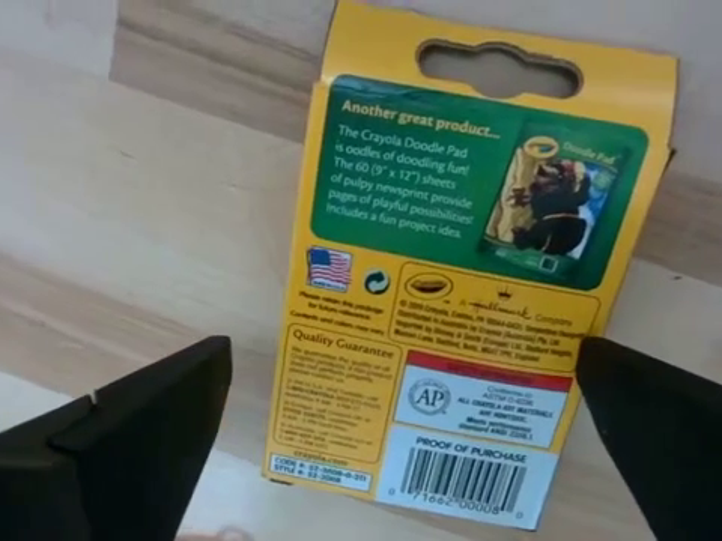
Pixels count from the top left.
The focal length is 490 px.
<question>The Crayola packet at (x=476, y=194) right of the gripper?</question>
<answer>Yes.</answer>
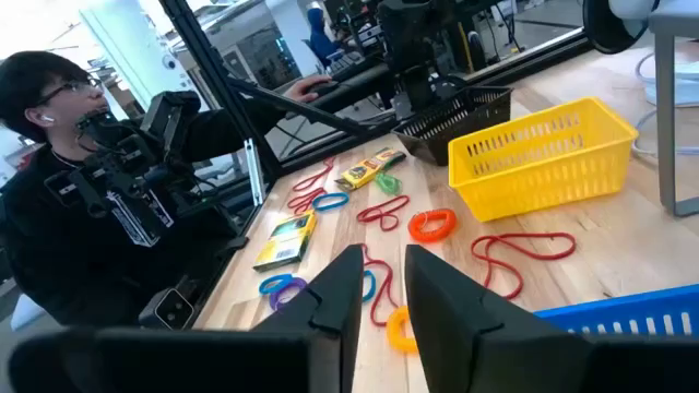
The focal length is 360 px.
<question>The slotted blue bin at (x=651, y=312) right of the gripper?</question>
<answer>Yes.</answer>
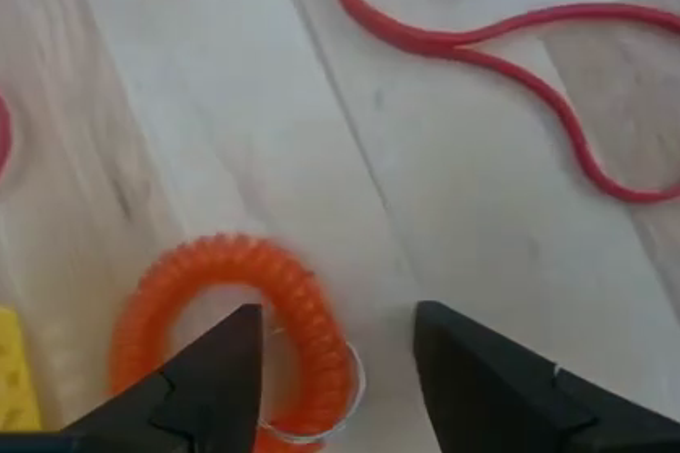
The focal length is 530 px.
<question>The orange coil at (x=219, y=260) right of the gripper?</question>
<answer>No.</answer>
